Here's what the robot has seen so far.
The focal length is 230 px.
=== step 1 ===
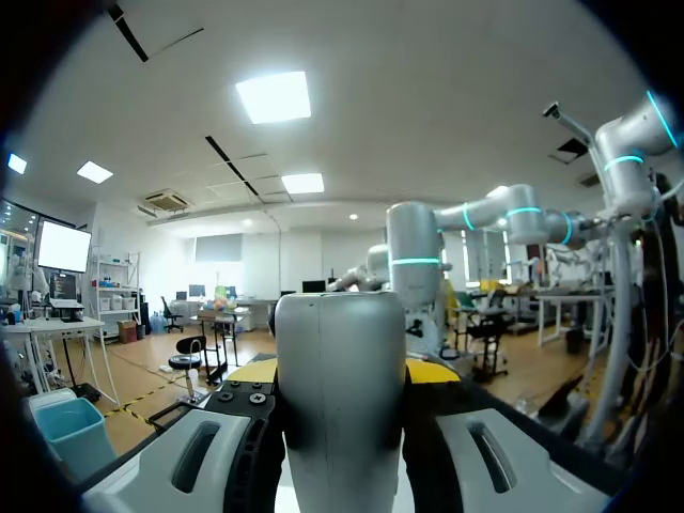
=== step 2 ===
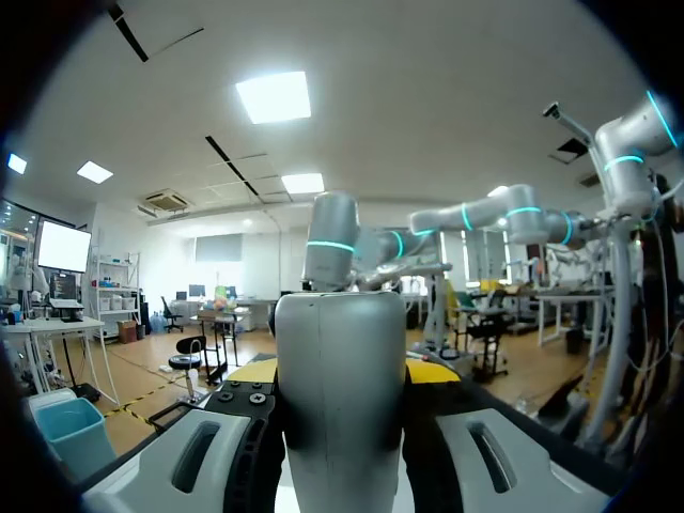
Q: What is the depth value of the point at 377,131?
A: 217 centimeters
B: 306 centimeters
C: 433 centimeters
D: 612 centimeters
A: A
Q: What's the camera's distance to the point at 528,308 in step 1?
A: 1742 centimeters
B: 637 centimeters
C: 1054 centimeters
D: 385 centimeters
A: D
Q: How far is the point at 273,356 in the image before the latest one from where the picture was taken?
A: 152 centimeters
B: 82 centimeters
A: B
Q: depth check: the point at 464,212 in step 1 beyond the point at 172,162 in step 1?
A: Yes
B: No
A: B
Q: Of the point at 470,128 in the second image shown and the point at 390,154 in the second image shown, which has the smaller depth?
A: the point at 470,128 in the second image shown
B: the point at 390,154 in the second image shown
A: A
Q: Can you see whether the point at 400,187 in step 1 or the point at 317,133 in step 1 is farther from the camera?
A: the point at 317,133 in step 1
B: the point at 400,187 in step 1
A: B
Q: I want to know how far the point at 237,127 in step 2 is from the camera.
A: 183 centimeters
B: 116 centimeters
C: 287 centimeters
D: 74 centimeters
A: A
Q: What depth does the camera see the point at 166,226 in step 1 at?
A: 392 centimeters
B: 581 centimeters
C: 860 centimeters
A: A
